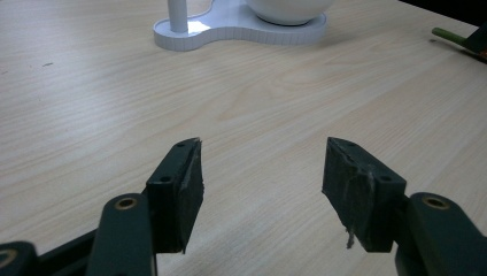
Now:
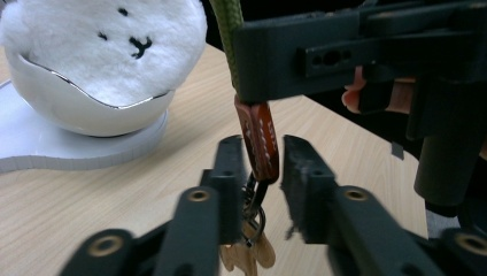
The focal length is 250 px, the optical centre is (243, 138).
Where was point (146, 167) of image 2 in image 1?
[312, 49]
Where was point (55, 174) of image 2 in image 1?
[253, 43]
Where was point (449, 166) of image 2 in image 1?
out of view
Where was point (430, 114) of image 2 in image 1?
out of view
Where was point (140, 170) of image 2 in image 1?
[308, 50]
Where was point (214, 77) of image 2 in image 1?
[360, 5]
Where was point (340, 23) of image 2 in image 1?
moved
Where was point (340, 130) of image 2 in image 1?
out of view
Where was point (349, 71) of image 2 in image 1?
moved
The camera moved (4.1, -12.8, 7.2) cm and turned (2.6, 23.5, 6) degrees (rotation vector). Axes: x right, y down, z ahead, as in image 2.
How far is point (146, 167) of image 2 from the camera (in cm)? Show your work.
In image 1: (312, 49)
Lens distortion: small
Without the rotation = (312, 49) rotated by (-2.6, -23.5, -6) degrees = (199, 62)
Shift in y = 62 − 167 = -105 px
Pixels from centre = 62 − 138 = -76 px
Depth = (focal length × move down − pixels from centre × move ahead) ÷ shift = (250 × (-12.8) − (-76) × 7.2) ÷ (-105) = (-3200 − (-547.2)) ÷ (-105) = -2652.8 ÷ (-105) = 25.3 cm
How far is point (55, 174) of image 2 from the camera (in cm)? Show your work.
In image 1: (253, 43)
Lens distortion: small
Without the rotation = (253, 43) rotated by (-2.6, -23.5, -6) degrees = (136, 54)
Shift in y = 54 − 174 = -120 px
Pixels from centre = 54 − 138 = -84 px
Depth = (focal length × move down − pixels from centre × move ahead) ÷ shift = (250 × (-12.8) − (-84) × 7.2) ÷ (-120) = (-3200 − (-604.8)) ÷ (-120) = -2595.2 ÷ (-120) = 21.6 cm
